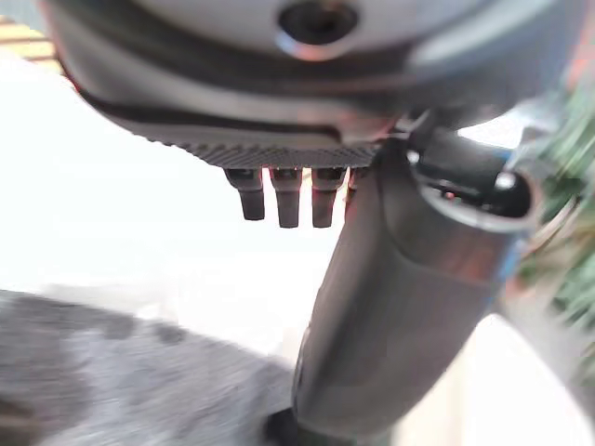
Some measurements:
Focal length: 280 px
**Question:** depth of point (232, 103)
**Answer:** Somewhere near 5.0 cm.

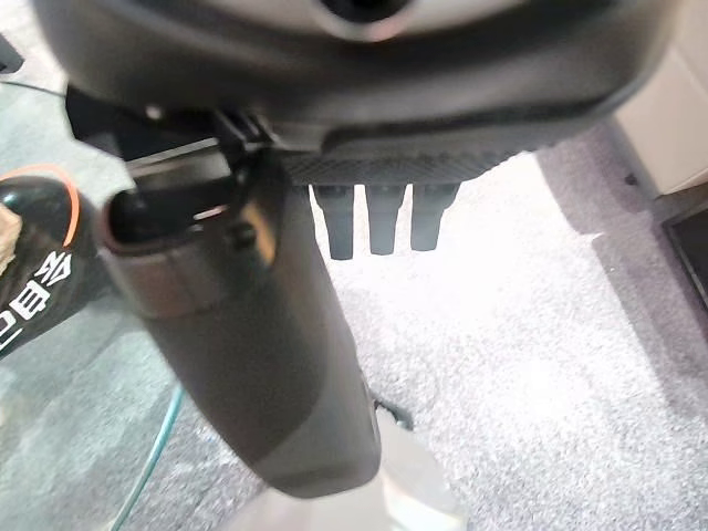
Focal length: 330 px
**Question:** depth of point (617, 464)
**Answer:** Somewhere near 52.5 cm.

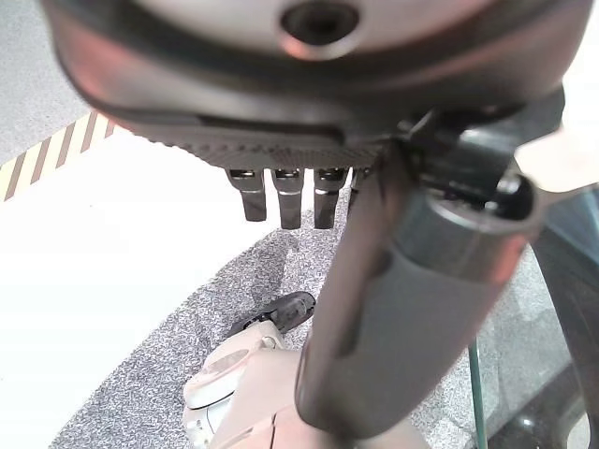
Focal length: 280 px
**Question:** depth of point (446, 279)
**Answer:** Somewhere near 6.3 cm.

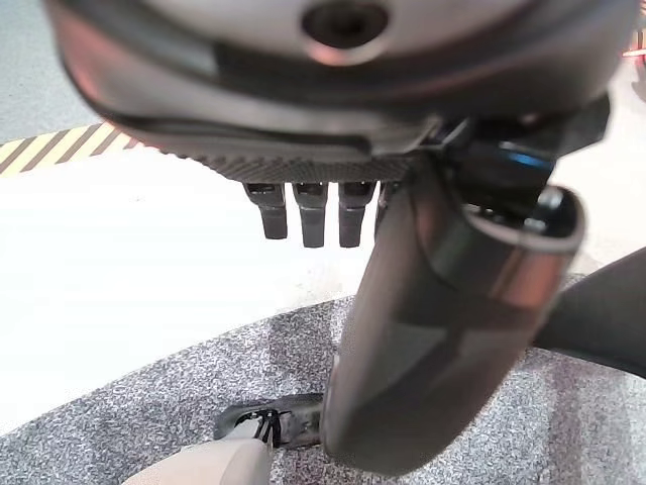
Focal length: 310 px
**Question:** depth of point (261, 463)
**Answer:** Somewhere near 27.1 cm.

